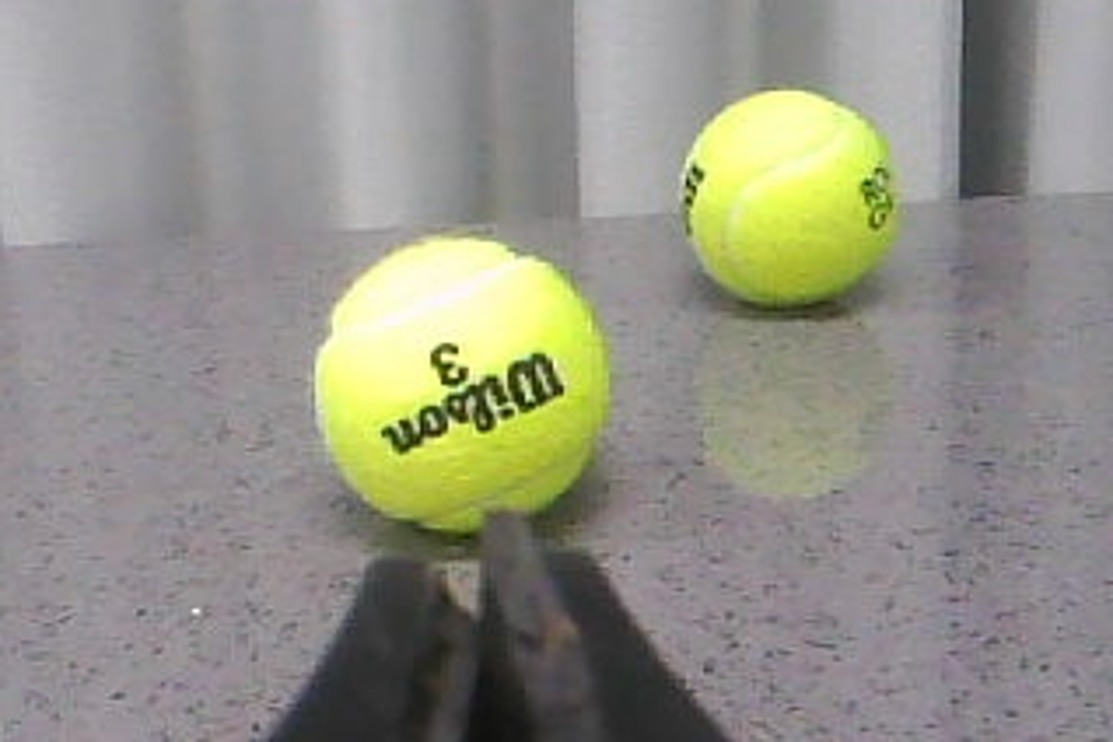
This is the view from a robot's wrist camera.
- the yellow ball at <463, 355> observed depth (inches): 15
